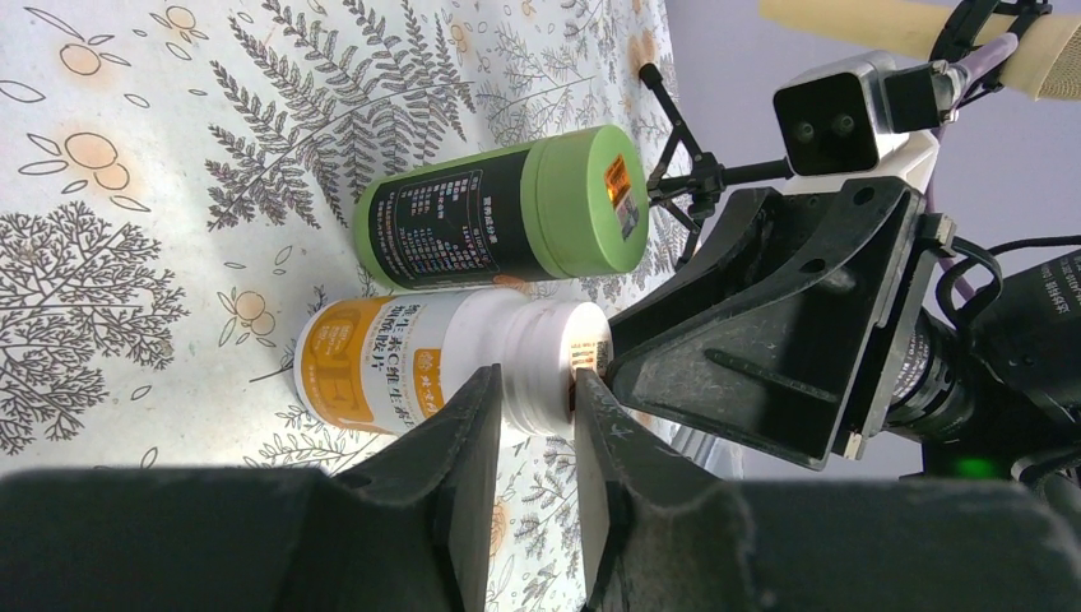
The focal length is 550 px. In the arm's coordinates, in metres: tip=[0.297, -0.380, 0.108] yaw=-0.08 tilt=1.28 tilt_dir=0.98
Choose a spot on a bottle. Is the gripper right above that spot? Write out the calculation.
Bottle: at (527, 213)
Where the gripper would land: (535, 380)
Offset right in the image ≈ 0.014 m
Offset up in the image ≈ 0.052 m
Image right, in the arm's axes = (cos(yaw), sin(yaw)) = (cos(-0.08), sin(-0.08)) = (0.997, -0.080)
Image up, in the arm's axes = (-sin(yaw), cos(yaw)) = (0.080, 0.997)
Move = offset right * image right + offset up * image up = 0.014 * (0.997, -0.080) + 0.052 * (0.080, 0.997) = (0.018, 0.051) m
Goal = tip + move = (0.297, -0.380) + (0.018, 0.051) = (0.315, -0.329) m
Distance to move = sqrt(0.018^2 + 0.051^2) = 0.054 m
Lined up (within 0.02 m)? 0.054 >= 0.02, so no
